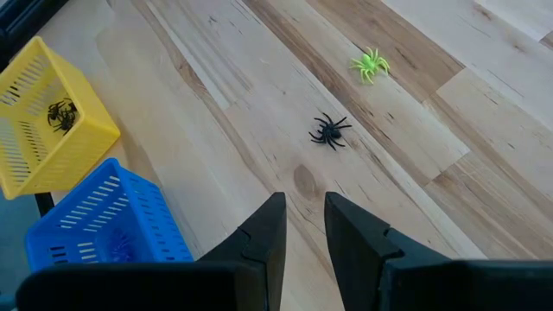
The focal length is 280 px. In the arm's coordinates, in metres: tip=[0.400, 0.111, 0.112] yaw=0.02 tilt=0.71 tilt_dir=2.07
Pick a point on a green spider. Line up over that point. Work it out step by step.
Green spider: pixel (371, 63)
Going straight down, the gripper lands at: (352, 217)
Offset right in the image ~ 0.025 m
Offset up in the image ~ 0.128 m
Image right, in the arm's axes = (cos(yaw), sin(yaw)) = (cos(0.02), sin(0.02)) = (1.000, 0.020)
Image up, in the arm's axes = (-sin(yaw), cos(yaw)) = (-0.020, 1.000)
Move = offset right * image right + offset up * image up = 0.025 * (1.000, 0.020) + 0.128 * (-0.020, 1.000) = (0.022, 0.129) m
Target = tip + move = (0.400, 0.111) + (0.022, 0.129) = (0.422, 0.240) m
Length of the move = sqrt(0.022**2 + 0.129**2) = 0.131 m
Lined up to begin with (within 0.02 m)? 0.131 >= 0.02, so no
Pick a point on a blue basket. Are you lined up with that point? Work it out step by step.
Blue basket: pixel (110, 225)
Going straight down, the gripper lands at: (352, 217)
Offset right in the image ~ -0.239 m
Offset up in the image ~ -0.006 m
Image right, in the arm's axes = (cos(yaw), sin(yaw)) = (cos(0.02), sin(0.02)) = (1.000, 0.020)
Image up, in the arm's axes = (-sin(yaw), cos(yaw)) = (-0.020, 1.000)
Move = offset right * image right + offset up * image up = -0.239 * (1.000, 0.020) + (-0.006) * (-0.020, 1.000) = (-0.239, -0.011) m
Target = tip + move = (0.400, 0.111) + (-0.239, -0.011) = (0.161, 0.100) m
Length of the move = sqrt((-0.239)**2 + (-0.011)**2) = 0.239 m
Lined up (within 0.02 m)? 0.239 >= 0.02, so no
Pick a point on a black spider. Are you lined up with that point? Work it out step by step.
Black spider: pixel (331, 134)
Going straight down, the gripper lands at: (352, 217)
Offset right in the image ~ -0.013 m
Offset up in the image ~ 0.068 m
Image right, in the arm's axes = (cos(yaw), sin(yaw)) = (cos(0.02), sin(0.02)) = (1.000, 0.020)
Image up, in the arm's axes = (-sin(yaw), cos(yaw)) = (-0.020, 1.000)
Move = offset right * image right + offset up * image up = -0.013 * (1.000, 0.020) + 0.068 * (-0.020, 1.000) = (-0.014, 0.068) m
Target = tip + move = (0.400, 0.111) + (-0.014, 0.068) = (0.386, 0.179) m
Length of the move = sqrt((-0.014)**2 + 0.068**2) = 0.069 m
Lined up (within 0.02 m)? 0.069 >= 0.02, so no
